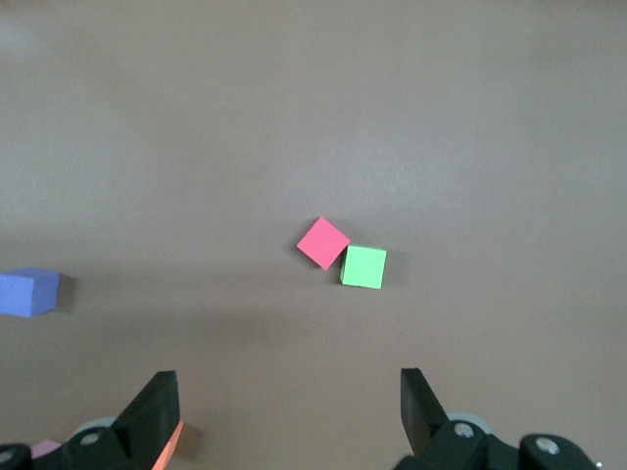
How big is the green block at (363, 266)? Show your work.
Physical span ≈ 6.4 cm
Endpoints: (342, 263), (383, 269)
Apparent span = sqrt((383 - 342)^2 + (269 - 263)^2) = 41 px
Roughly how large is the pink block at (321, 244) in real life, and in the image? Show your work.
Physical span ≈ 6.1 cm
Endpoints: (311, 257), (335, 228)
Apparent span = sqrt((335 - 311)^2 + (257 - 228)^2) = 38 px
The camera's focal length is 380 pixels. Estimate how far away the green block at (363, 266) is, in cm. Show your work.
Distance = focal length * physical span / apparent span = 380 * 6.4 / 41 = 59.3 cm
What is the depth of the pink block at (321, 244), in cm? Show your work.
Distance = focal length * physical span / apparent span = 380 * 6.1 / 38 = 61.0 cm
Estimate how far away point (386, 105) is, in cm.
62.4
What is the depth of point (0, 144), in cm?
63.0
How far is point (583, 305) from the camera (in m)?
0.648
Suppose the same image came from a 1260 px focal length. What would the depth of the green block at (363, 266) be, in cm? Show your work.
Distance = focal length * physical span / apparent span = 1260 * 6.4 / 41 = 196.7 cm
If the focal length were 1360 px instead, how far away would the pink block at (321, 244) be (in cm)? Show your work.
Distance = focal length * physical span / apparent span = 1360 * 6.1 / 38 = 218.3 cm
